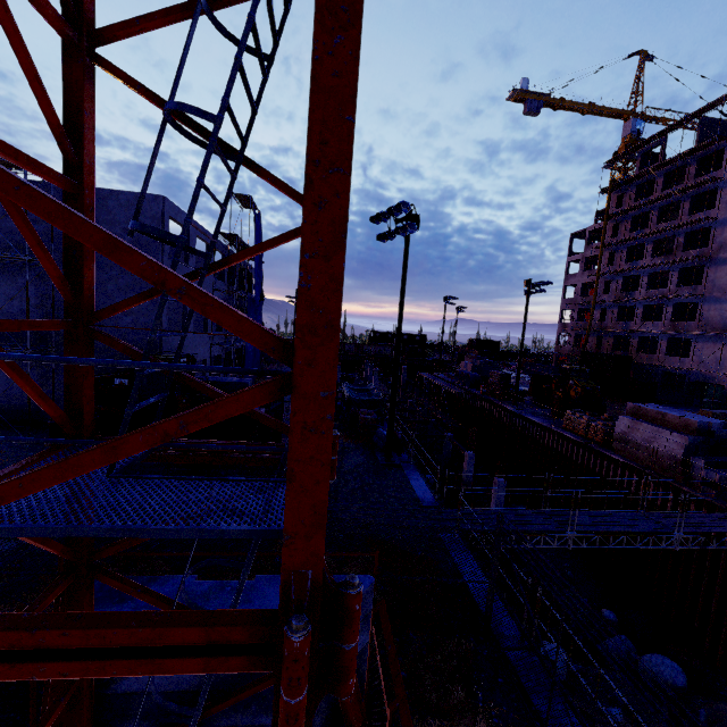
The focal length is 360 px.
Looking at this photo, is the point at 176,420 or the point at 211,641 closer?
the point at 176,420

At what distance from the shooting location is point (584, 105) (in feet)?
207

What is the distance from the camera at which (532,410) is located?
3191 cm

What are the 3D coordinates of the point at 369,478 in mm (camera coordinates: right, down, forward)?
(258, 4768, 15031)

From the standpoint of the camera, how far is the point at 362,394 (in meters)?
24.5

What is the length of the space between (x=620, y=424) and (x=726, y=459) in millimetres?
4749

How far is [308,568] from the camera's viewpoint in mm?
1537

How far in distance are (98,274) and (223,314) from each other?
827 inches

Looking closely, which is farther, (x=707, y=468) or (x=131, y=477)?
(x=707, y=468)

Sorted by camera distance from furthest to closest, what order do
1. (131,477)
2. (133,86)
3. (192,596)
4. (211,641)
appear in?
(192,596) → (133,86) → (131,477) → (211,641)

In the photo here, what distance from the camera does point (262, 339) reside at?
1.45m

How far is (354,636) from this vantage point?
5.42ft

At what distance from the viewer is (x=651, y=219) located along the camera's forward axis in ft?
150

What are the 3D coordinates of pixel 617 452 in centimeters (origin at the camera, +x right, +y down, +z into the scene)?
(1465, 514, 2097)

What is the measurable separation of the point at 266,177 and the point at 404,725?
551 cm

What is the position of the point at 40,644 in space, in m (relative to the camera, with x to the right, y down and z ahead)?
(-1.32, 1.15, 1.49)

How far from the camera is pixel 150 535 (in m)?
2.25

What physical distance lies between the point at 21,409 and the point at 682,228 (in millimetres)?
61336

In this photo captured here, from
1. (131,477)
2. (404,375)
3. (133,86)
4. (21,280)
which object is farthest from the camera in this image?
(404,375)

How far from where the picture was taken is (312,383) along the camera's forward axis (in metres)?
1.45

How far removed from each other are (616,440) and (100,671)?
83.3ft

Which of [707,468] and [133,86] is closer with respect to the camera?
[133,86]

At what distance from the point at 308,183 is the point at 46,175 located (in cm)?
297
